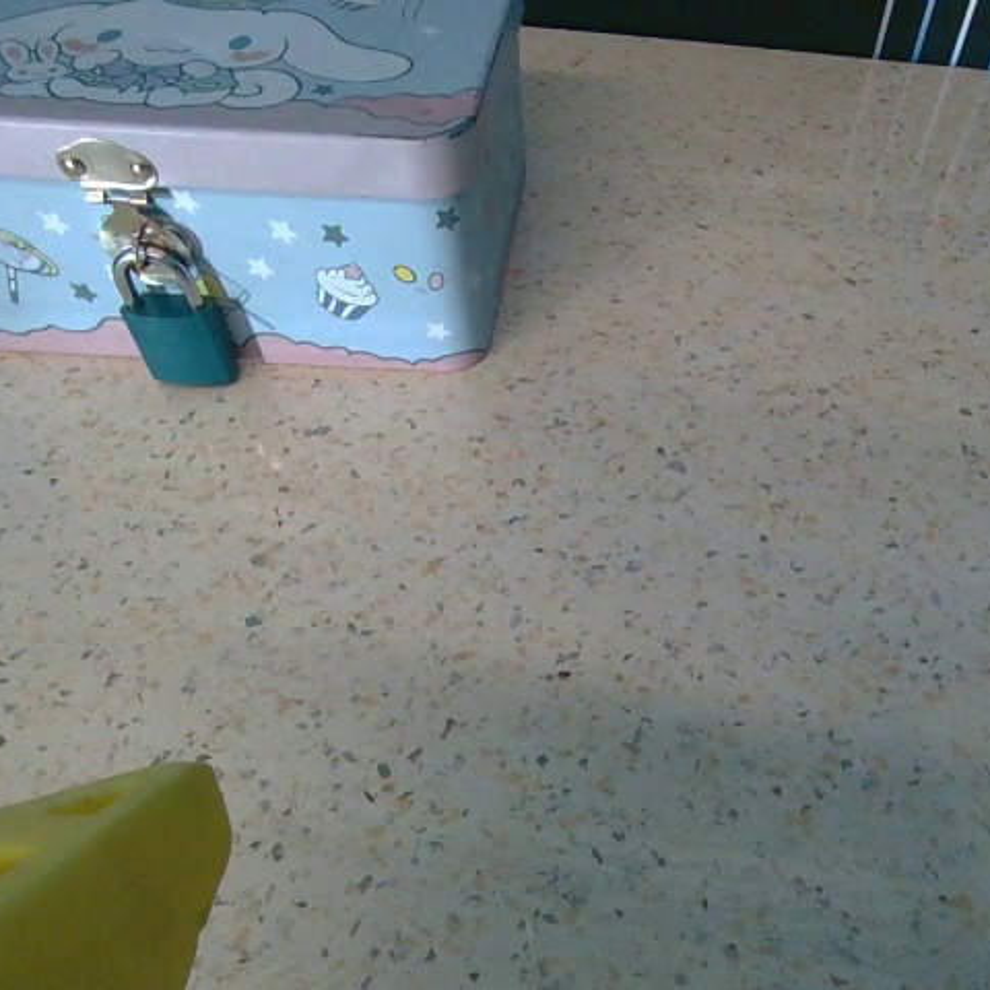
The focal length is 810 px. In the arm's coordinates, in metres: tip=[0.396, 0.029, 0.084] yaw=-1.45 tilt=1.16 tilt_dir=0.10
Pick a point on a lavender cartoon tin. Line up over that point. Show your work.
Lavender cartoon tin: pixel (331, 143)
Going straight down, the gripper lands at: (604, 945)
Gap right in the image ~ -0.066 m
Gap up in the image ~ 0.150 m
Image right, in the arm's axes = (cos(yaw), sin(yaw)) = (cos(-1.45), sin(-1.45)) = (0.121, -0.993)
Image up, in the arm's axes = (-sin(yaw), cos(yaw)) = (0.993, 0.121)
Move = gap right * image right + gap up * image up = -0.066 * (0.121, -0.993) + 0.150 * (0.993, 0.121) = (0.141, 0.084) m
New position = tip + move = (0.396, 0.029) + (0.141, 0.084) = (0.537, 0.113) m
Distance to move = sqrt(0.141**2 + 0.084**2) = 0.164 m
Lined up to begin with (within 0.02 m)? 0.164 >= 0.02, so no
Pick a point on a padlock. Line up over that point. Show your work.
Padlock: pixel (180, 328)
Going straight down, the gripper lands at: (604, 945)
Gap right in the image ~ -0.118 m
Gap up in the image ~ 0.145 m
Image right, in the arm's axes = (cos(yaw), sin(yaw)) = (cos(-1.45), sin(-1.45)) = (0.121, -0.993)
Image up, in the arm's axes = (-sin(yaw), cos(yaw)) = (0.993, 0.121)
Move = gap right * image right + gap up * image up = -0.118 * (0.121, -0.993) + 0.145 * (0.993, 0.121) = (0.130, 0.135) m
New position = tip + move = (0.396, 0.029) + (0.130, 0.135) = (0.526, 0.164) m
Distance to move = sqrt(0.130**2 + 0.135**2) = 0.187 m
Lined up to begin with (within 0.02 m)? 0.187 >= 0.02, so no
